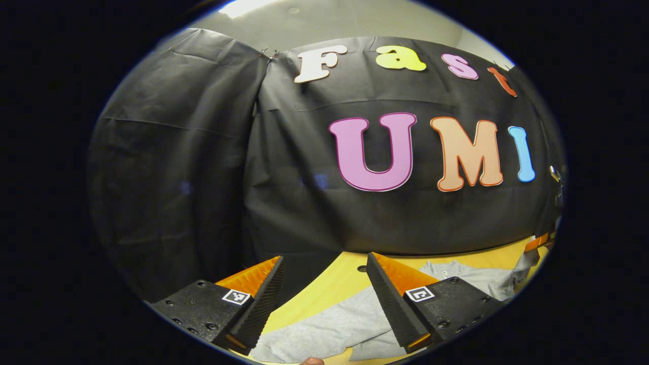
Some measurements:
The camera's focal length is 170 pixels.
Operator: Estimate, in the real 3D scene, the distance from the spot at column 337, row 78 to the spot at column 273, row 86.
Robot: The distance is about 0.332m.
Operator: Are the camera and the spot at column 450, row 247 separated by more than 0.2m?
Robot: Yep
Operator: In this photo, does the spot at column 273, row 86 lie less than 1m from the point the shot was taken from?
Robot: Yep
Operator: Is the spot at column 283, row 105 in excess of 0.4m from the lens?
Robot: Yep
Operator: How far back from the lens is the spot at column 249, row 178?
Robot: I'd estimate 0.664m.
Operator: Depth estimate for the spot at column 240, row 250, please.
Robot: Around 0.594m.
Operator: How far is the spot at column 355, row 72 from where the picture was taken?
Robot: Depth: 0.553m.
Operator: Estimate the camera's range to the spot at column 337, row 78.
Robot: Close to 0.580m.
